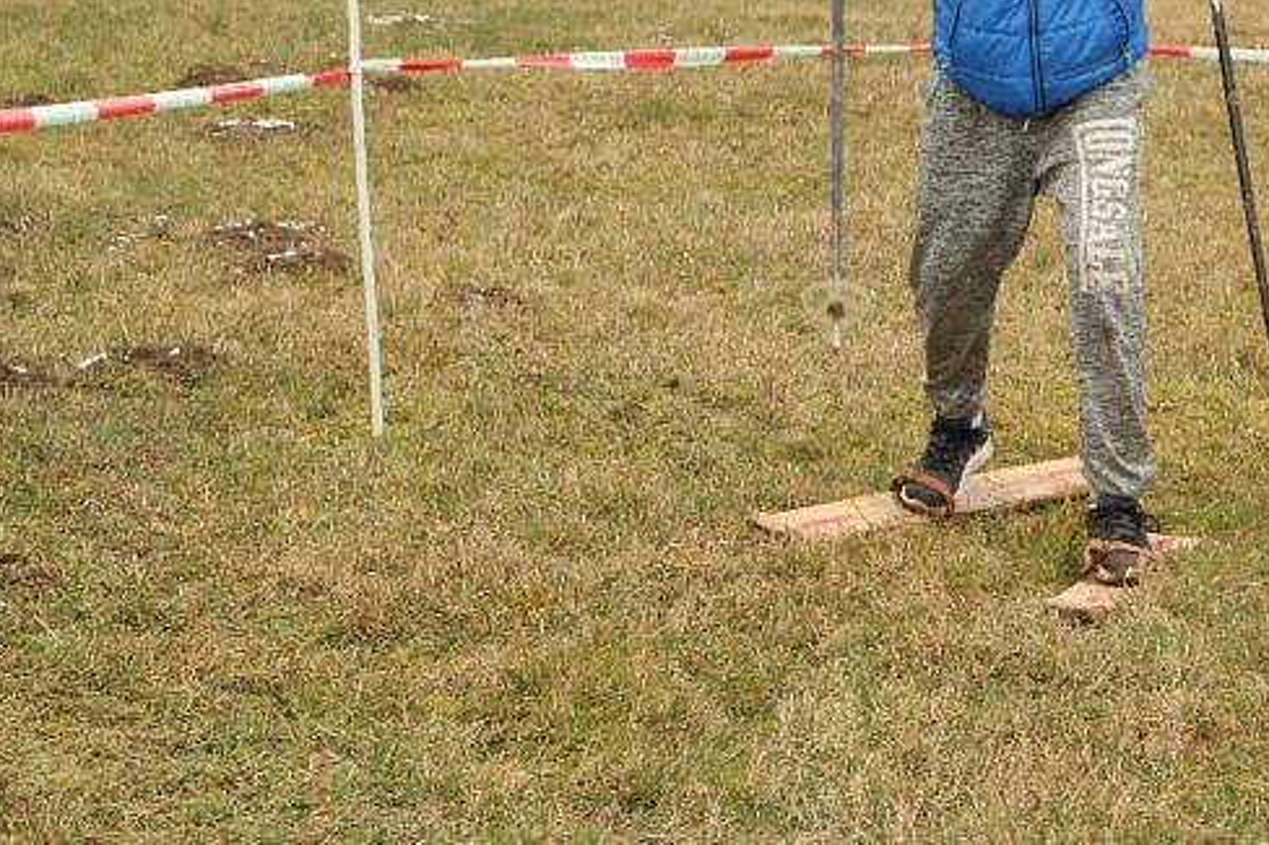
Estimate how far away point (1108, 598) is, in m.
5.156
